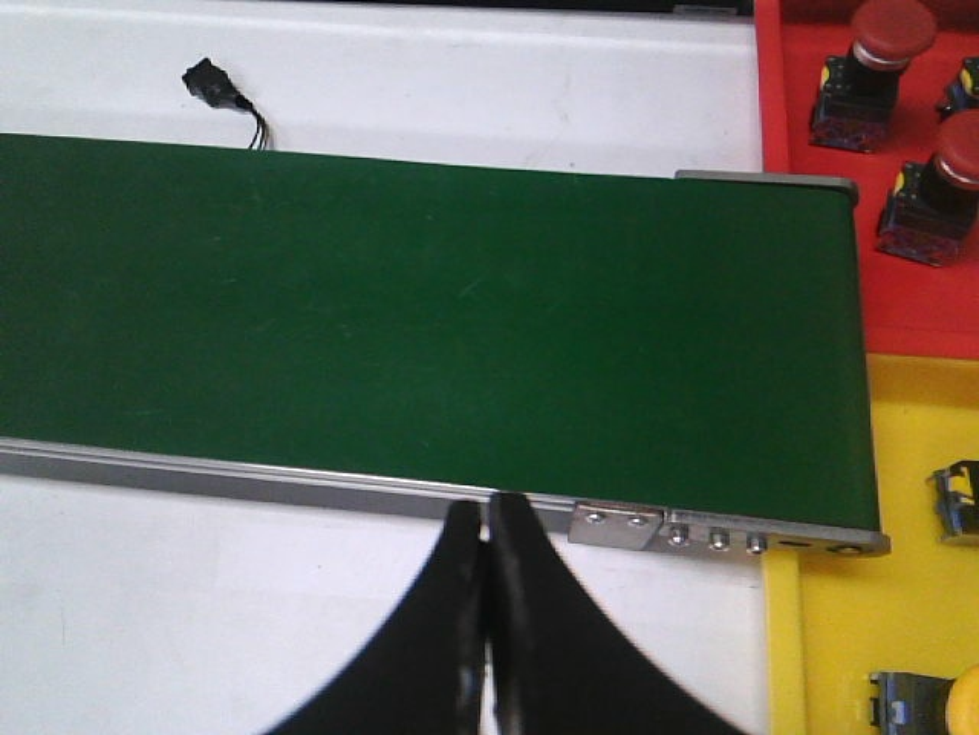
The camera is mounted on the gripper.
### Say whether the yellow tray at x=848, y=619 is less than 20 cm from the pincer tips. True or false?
false

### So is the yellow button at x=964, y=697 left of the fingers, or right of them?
right

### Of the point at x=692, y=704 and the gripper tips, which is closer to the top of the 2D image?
the gripper tips

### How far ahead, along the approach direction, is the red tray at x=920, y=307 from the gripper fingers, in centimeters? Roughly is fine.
27

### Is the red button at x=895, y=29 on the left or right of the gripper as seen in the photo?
right

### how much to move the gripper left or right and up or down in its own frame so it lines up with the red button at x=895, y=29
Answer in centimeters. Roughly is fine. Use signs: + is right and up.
(+19, +9)

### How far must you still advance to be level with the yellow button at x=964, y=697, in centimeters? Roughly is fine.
9

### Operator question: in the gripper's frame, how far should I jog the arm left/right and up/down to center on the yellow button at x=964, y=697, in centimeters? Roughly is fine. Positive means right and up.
(+15, -12)

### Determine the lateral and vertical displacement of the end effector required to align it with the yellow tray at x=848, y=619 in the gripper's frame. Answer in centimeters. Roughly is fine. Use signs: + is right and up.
(+15, -15)

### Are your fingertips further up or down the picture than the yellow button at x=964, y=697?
up

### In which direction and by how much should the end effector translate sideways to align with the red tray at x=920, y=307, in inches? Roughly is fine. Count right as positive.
+8

